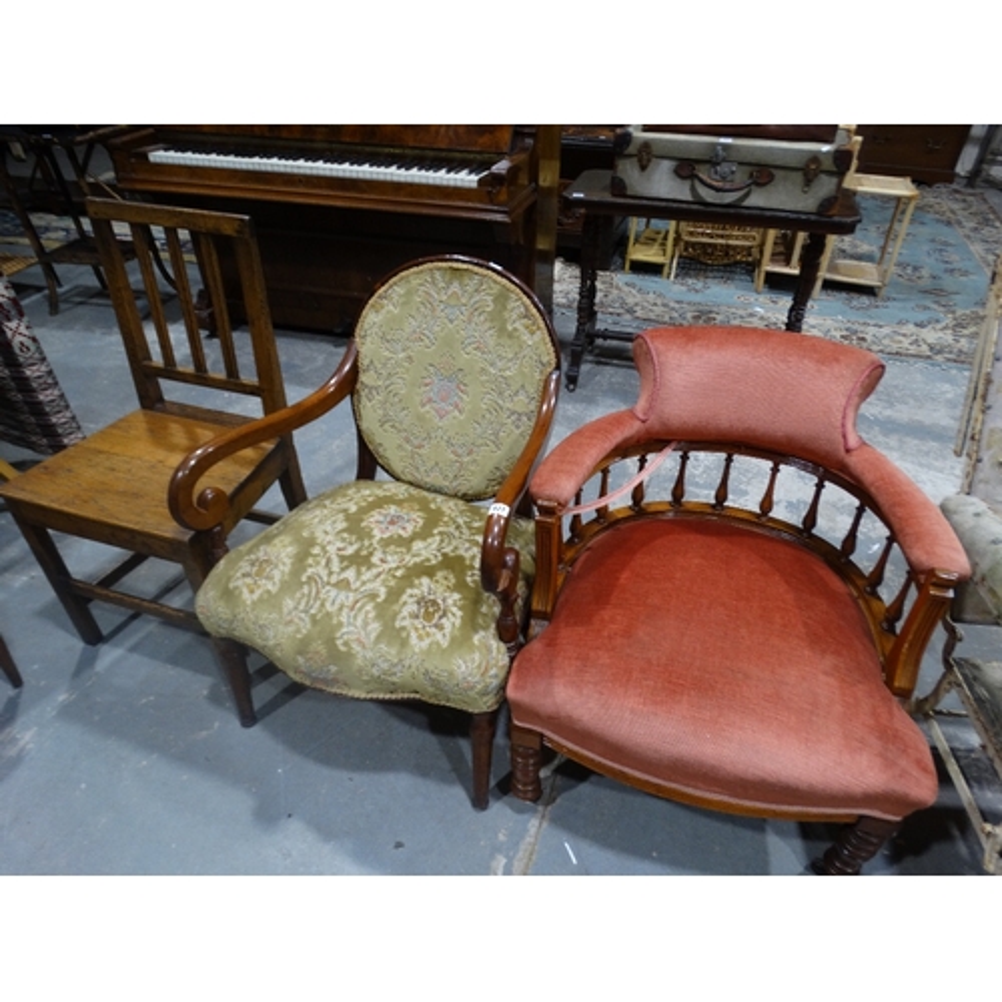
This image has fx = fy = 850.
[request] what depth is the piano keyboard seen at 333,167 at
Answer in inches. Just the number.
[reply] 105
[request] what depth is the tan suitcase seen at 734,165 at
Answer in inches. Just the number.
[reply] 103
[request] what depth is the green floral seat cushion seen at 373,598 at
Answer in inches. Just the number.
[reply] 63
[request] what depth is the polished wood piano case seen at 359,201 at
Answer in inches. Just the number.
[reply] 106
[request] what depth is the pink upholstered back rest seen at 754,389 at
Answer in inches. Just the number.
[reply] 67
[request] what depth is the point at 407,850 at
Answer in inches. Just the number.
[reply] 68
